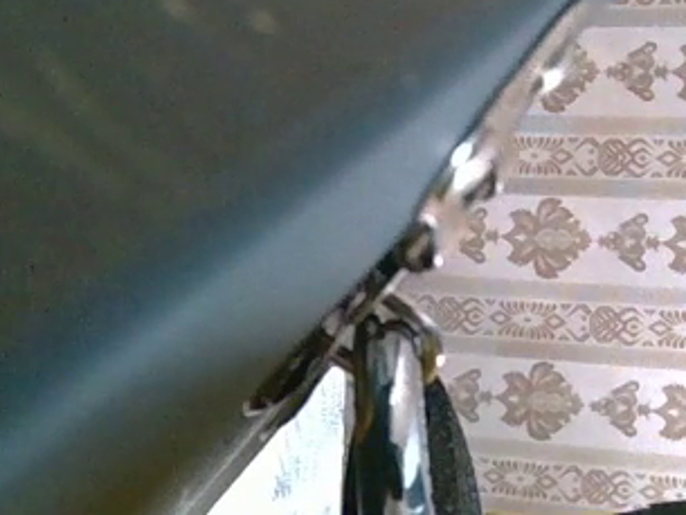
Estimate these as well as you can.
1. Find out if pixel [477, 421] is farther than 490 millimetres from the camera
yes
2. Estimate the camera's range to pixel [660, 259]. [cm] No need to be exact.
Approximately 71 centimetres.
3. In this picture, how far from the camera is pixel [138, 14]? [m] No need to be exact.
0.06 metres from the camera.
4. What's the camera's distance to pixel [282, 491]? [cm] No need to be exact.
Roughly 62 centimetres from the viewpoint.
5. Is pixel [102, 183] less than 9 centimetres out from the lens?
yes
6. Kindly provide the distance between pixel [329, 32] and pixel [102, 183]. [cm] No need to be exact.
It's about 2 centimetres.
